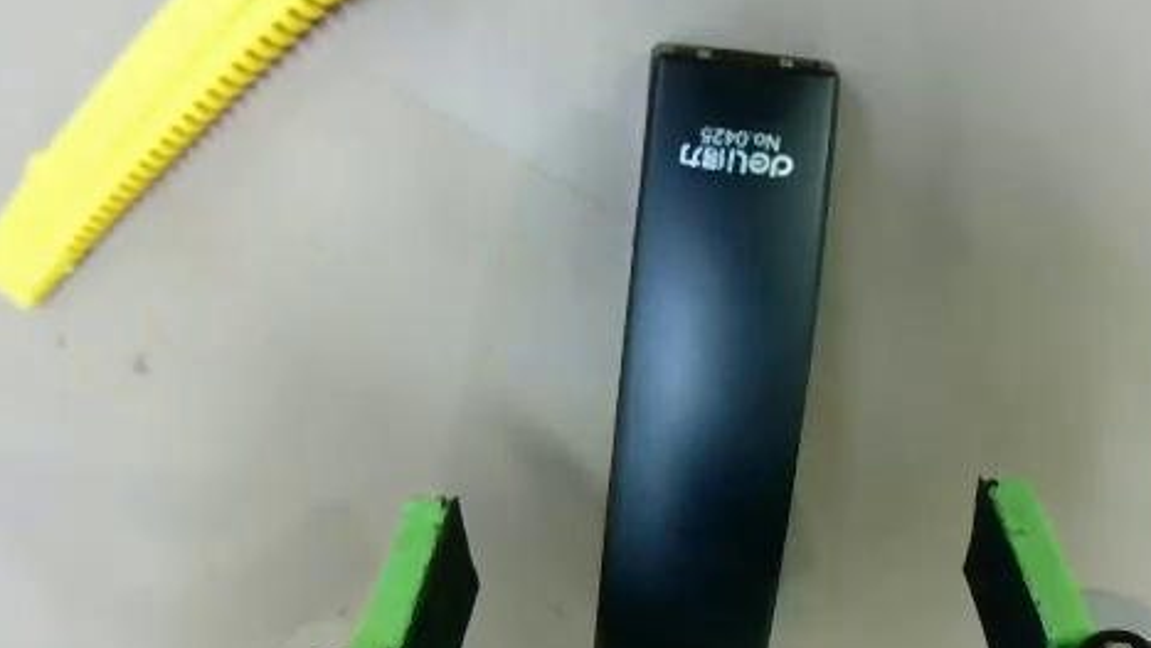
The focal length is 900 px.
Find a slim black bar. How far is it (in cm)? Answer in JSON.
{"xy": [740, 136], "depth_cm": 12.6}
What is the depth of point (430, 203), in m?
0.166
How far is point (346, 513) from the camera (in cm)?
18.5
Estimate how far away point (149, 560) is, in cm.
19.5
